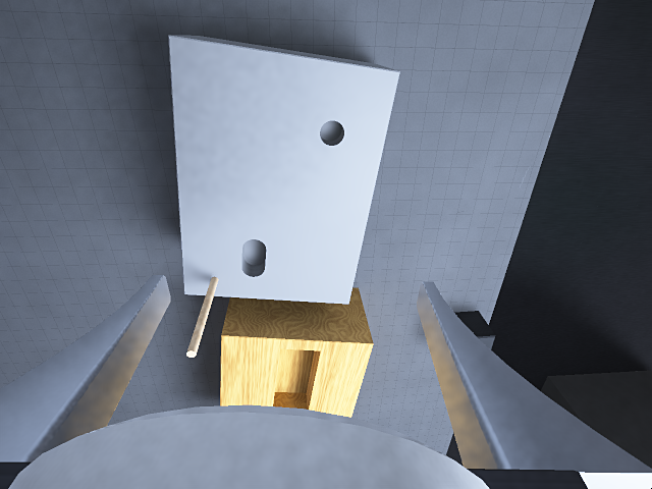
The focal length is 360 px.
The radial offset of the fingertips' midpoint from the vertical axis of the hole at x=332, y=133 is 3.8 cm.
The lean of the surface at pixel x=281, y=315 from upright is 0 deg.
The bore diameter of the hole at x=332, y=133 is 1.2 cm.
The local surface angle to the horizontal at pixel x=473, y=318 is 90 deg.
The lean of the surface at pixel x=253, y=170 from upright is 90 deg.
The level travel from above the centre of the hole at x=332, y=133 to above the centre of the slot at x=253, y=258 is 8.1 cm.
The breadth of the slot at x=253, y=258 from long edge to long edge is 1.3 cm.
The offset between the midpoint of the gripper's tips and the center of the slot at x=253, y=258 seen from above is 4.3 cm.
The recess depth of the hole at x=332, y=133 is 0.9 cm.
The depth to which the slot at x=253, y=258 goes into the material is 1.2 cm.
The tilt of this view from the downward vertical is 30 deg.
